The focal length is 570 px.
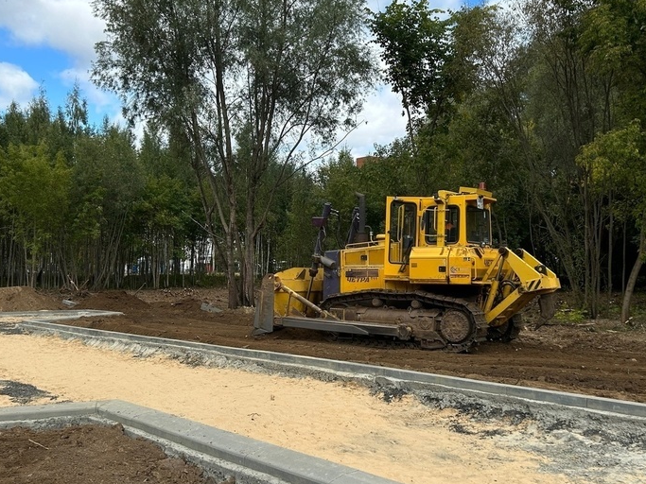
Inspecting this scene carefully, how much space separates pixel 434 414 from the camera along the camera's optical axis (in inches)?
240

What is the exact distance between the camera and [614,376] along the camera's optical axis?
23.0ft

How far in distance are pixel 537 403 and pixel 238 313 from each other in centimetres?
1187

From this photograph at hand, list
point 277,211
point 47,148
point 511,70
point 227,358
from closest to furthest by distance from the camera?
point 227,358 < point 511,70 < point 47,148 < point 277,211

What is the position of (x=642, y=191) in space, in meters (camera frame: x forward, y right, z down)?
(12.64, 7.15, -1.13)

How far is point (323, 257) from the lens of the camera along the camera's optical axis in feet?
36.4

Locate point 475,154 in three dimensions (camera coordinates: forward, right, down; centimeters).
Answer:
(1858, 497, -286)

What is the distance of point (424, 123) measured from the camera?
18.2m

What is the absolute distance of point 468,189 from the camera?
32.4 feet

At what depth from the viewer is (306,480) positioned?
141 inches

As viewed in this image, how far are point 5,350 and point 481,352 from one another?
871 cm

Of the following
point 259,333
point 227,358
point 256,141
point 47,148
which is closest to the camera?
point 227,358

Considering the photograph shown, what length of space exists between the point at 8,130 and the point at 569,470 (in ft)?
99.5

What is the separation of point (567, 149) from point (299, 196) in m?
11.6

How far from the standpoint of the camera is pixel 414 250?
962 cm

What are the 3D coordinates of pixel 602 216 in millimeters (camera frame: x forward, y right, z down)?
(15181, 7487, -672)

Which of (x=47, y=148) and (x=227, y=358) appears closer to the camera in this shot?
(x=227, y=358)

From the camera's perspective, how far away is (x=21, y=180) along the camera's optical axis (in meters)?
20.7

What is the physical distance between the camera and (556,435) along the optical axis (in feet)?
17.1

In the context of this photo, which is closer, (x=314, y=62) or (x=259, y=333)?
(x=259, y=333)

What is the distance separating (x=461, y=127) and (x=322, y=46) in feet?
16.4

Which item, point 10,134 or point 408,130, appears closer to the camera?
point 408,130

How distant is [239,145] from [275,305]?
10.2 metres
